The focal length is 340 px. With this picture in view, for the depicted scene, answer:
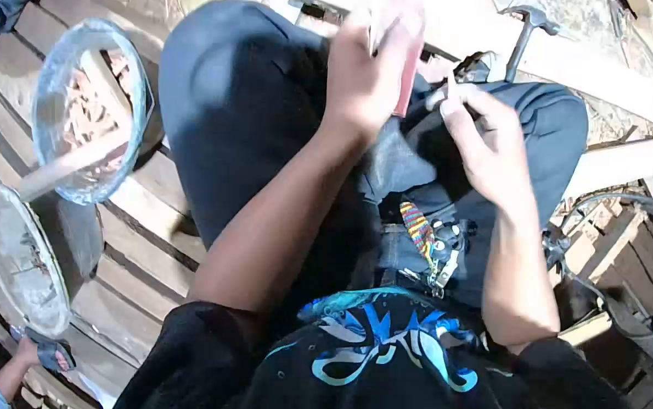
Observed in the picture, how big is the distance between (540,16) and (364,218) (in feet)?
1.776

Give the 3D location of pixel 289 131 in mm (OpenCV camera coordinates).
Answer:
(-33, -62, 284)

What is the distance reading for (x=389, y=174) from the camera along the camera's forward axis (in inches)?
18.02

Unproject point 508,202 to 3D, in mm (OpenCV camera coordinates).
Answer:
(160, -2, 268)

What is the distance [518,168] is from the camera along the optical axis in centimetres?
26.0

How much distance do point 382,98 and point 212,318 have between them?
0.776ft

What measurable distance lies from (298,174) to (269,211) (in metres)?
0.042

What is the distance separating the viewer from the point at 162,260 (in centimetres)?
63.7

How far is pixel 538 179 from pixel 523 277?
0.160 m

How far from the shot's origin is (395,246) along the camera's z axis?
0.407 m

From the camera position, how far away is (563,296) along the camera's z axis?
0.663 meters

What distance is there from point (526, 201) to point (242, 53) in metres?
0.287

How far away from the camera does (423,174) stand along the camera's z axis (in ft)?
1.508

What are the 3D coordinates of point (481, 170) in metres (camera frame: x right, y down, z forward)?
(0.129, -0.030, 0.260)

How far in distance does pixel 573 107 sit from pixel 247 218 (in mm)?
441

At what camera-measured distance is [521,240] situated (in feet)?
0.925

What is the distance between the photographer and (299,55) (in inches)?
10.07

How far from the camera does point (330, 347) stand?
26.3cm
